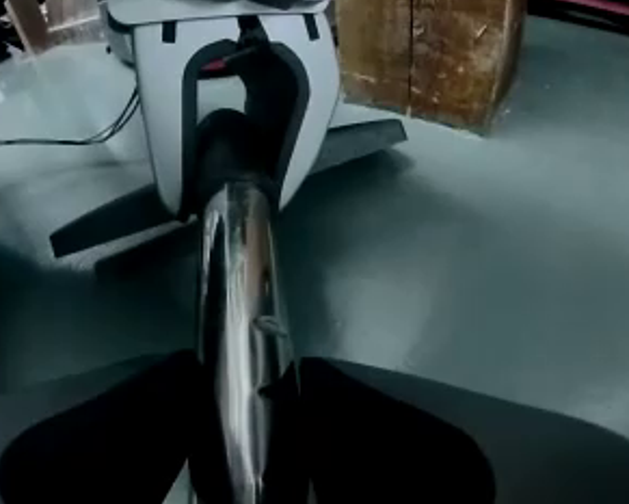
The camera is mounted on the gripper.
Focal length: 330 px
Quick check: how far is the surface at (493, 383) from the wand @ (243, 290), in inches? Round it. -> Between the surface at (493, 383) and the wand @ (243, 290), the distance is 5 inches.
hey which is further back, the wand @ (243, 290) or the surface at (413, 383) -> Given the wand @ (243, 290) and the surface at (413, 383), the farther one from the lens is the wand @ (243, 290).
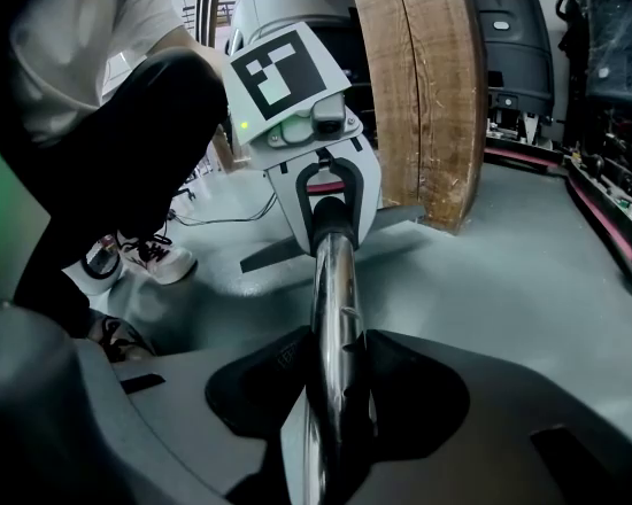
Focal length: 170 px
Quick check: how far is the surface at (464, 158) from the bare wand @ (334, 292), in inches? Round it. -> Between the surface at (464, 158) and the bare wand @ (334, 292), the distance is 9 inches.
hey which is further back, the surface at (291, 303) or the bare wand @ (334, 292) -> Given the surface at (291, 303) and the bare wand @ (334, 292), the farther one from the lens is the surface at (291, 303).
